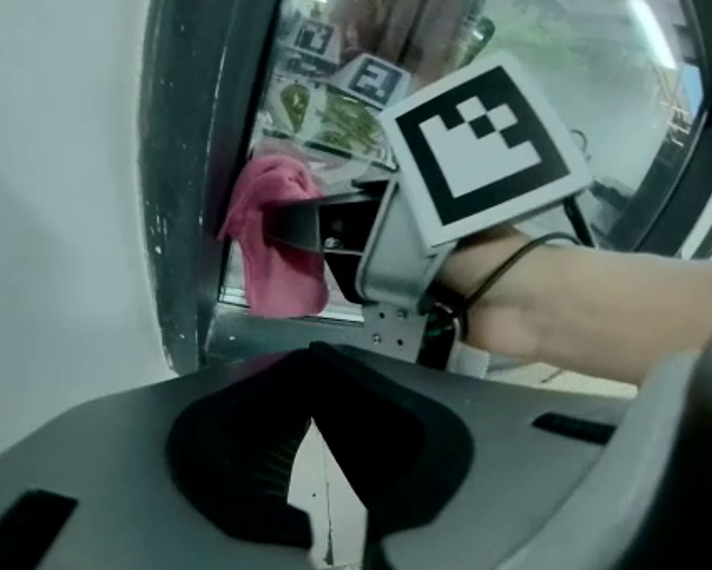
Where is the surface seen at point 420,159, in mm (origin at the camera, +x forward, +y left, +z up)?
(95, -28, 50)

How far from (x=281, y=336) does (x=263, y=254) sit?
0.512ft

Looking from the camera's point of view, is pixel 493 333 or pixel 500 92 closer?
pixel 500 92

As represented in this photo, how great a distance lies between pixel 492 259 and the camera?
113 millimetres

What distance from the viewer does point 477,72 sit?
0.263 feet

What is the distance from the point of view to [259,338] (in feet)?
0.956

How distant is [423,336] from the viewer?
14.4 cm

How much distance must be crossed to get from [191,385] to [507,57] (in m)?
0.169

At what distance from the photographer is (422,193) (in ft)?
0.316

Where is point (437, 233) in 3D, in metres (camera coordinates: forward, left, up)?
(0.096, -0.032, 0.019)

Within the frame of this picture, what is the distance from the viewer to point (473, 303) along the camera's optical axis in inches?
5.02

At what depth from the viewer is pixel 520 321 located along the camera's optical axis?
0.121 m

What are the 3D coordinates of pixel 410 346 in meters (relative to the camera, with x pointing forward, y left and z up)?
(0.145, -0.030, -0.035)

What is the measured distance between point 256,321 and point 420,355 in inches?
8.65

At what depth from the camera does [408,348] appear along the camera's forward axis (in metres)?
0.145

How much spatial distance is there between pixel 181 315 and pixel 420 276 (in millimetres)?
163

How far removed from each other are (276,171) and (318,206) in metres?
0.065

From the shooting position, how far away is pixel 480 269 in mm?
116

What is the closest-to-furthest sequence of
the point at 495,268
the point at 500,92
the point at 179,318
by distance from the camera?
the point at 500,92
the point at 495,268
the point at 179,318

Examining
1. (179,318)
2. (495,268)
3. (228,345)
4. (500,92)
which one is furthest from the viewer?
(228,345)

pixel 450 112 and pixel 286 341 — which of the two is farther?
pixel 286 341

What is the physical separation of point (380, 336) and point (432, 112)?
0.122 m

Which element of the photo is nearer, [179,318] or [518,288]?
[518,288]
